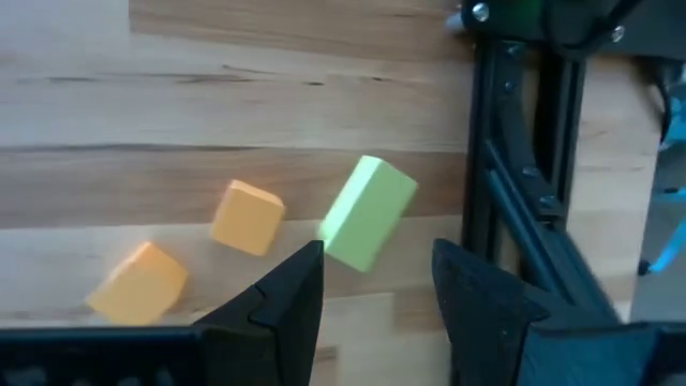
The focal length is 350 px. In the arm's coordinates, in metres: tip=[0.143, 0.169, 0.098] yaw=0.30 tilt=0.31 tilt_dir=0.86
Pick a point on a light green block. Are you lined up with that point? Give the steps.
Light green block: at (375, 196)
Going straight down, the gripper lands at: (320, 189)
Gap right in the picture ≈ 0.026 m
Gap up in the picture ≈ 0.000 m
Picture right, in the arm's axes = (cos(yaw), sin(yaw)) = (cos(0.30), sin(0.30)) = (0.955, 0.296)
Picture up, in the arm's axes = (-sin(yaw), cos(yaw)) = (-0.296, 0.955)
Move = gap right * picture right + gap up * picture up = 0.026 * (0.955, 0.296) + 0.000 * (-0.296, 0.955) = (0.025, 0.008) m
New position = tip + move = (0.143, 0.169) + (0.025, 0.008) = (0.168, 0.177) m
Length of the move = sqrt(0.025^2 + 0.008^2) = 0.026 m
Lined up (within 0.02 m)? 0.026 >= 0.02, so no
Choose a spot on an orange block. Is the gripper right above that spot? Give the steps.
Orange block: at (251, 210)
Going straight down, the gripper lands at: (320, 189)
Gap right in the picture ≈ -0.041 m
Gap up in the picture ≈ -0.004 m
Picture right, in the arm's axes = (cos(yaw), sin(yaw)) = (cos(0.30), sin(0.30)) = (0.955, 0.296)
Picture up, in the arm's axes = (-sin(yaw), cos(yaw)) = (-0.296, 0.955)
Move = gap right * picture right + gap up * picture up = -0.041 * (0.955, 0.296) + (-0.004) * (-0.296, 0.955) = (-0.038, -0.016) m
New position = tip + move = (0.143, 0.169) + (-0.038, -0.016) = (0.105, 0.153) m
Length of the move = sqrt((-0.038)^2 + (-0.016)^2) = 0.041 m
Lined up (within 0.02 m)? 0.041 >= 0.02, so no
